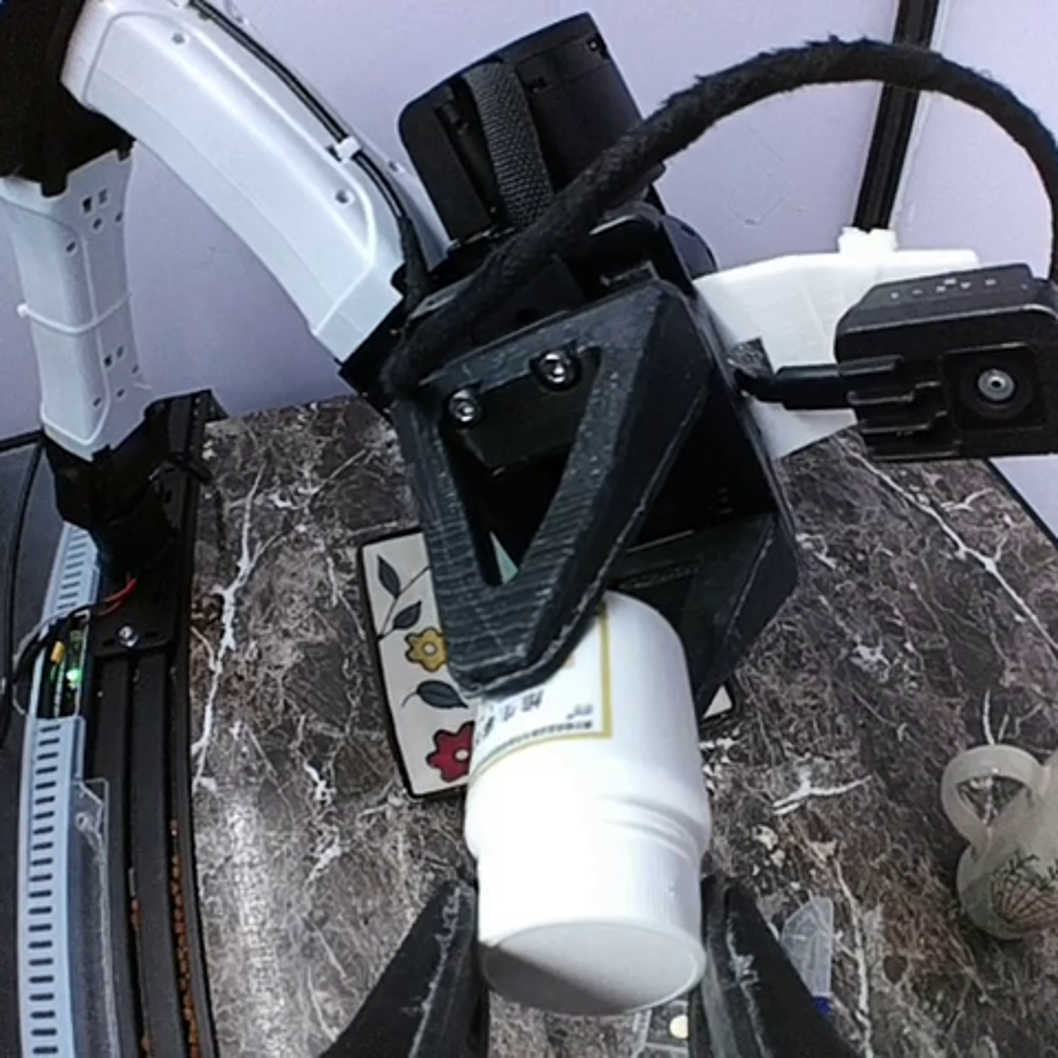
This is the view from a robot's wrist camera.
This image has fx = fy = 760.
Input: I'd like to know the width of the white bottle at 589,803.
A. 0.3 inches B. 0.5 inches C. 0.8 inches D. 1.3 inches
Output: D. 1.3 inches
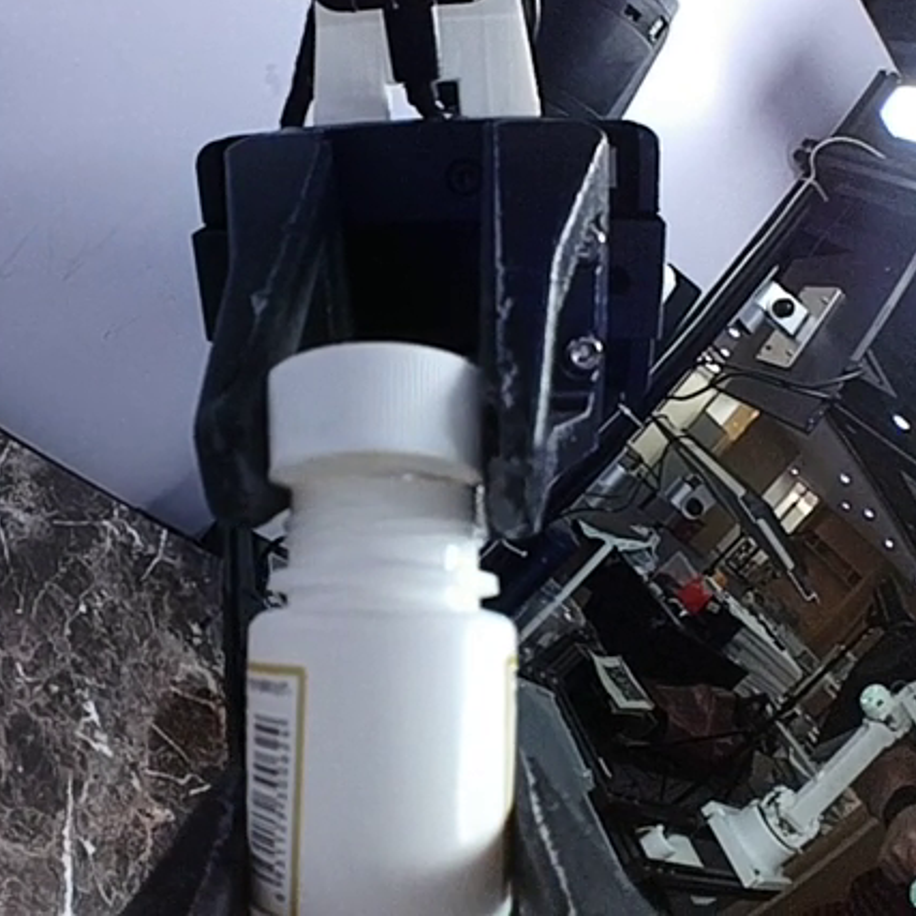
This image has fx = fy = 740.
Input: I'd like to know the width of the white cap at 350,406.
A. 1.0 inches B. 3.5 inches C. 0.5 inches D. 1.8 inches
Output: C. 0.5 inches
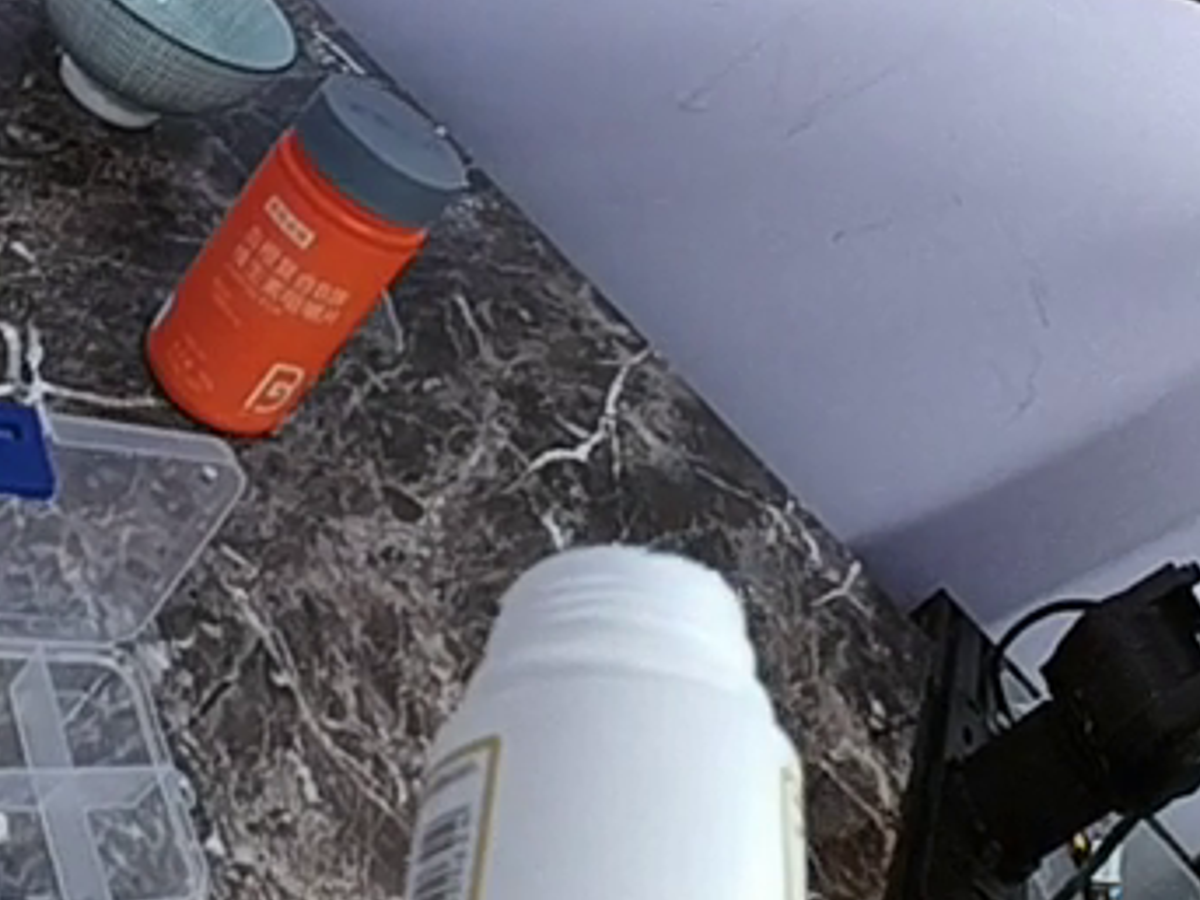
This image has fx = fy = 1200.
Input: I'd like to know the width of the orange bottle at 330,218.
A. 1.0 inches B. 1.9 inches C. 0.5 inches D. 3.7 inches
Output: B. 1.9 inches
